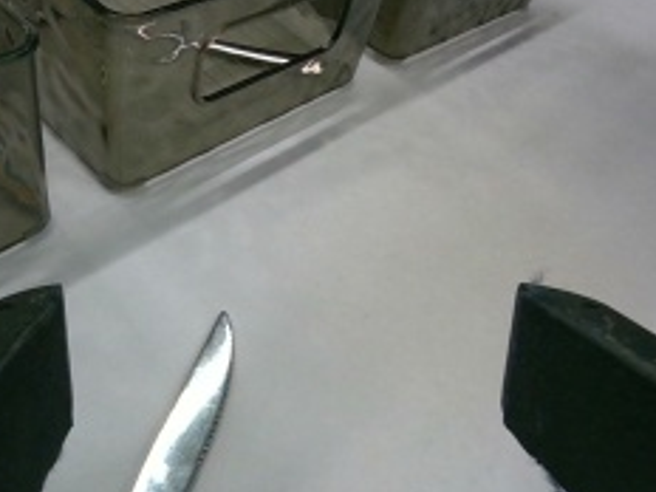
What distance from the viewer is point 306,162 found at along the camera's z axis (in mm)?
275

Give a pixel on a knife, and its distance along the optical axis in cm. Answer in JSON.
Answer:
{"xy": [168, 465], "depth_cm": 17.2}

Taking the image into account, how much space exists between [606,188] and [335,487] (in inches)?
8.42

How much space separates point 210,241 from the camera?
0.232 m

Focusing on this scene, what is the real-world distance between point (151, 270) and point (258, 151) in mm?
82

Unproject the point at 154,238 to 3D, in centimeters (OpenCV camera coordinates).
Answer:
(-6.6, -0.3, 22.6)

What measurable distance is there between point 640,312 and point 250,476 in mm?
179

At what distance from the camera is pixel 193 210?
0.240m

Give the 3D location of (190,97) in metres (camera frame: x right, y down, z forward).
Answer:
(-0.051, -0.055, 0.226)

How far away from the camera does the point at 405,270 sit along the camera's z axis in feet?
0.819

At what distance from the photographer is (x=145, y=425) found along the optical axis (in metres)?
0.179

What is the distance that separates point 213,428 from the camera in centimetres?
18.5

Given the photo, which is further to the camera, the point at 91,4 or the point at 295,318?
the point at 295,318

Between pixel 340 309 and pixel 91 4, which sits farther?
pixel 340 309

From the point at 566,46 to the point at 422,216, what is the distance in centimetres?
20.1

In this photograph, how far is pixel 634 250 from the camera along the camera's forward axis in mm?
295

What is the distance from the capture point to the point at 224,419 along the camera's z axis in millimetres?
188

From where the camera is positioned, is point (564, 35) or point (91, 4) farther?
point (564, 35)
